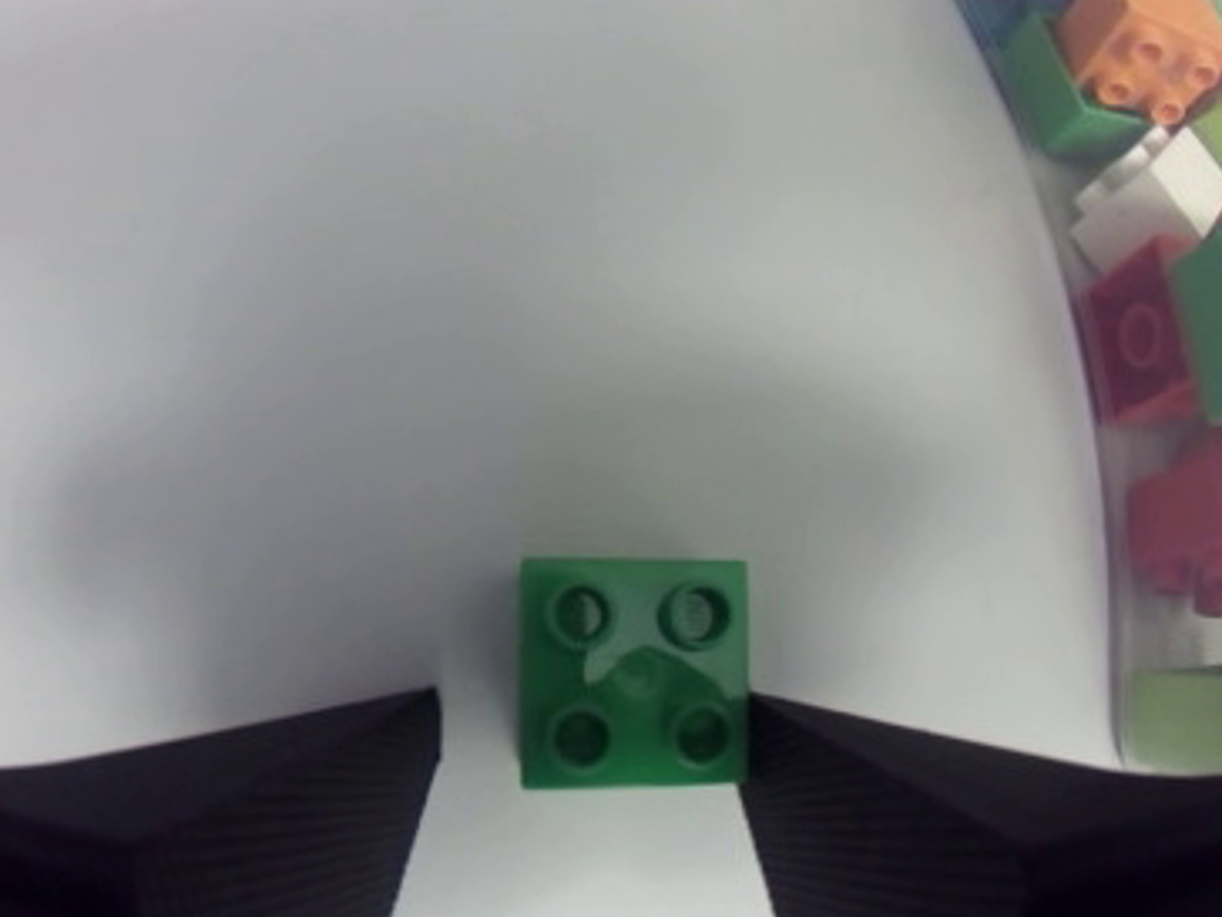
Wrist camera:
grip width for the green brick at (632, 670) = 3.2 centimetres
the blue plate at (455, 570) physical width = no blue plate visible
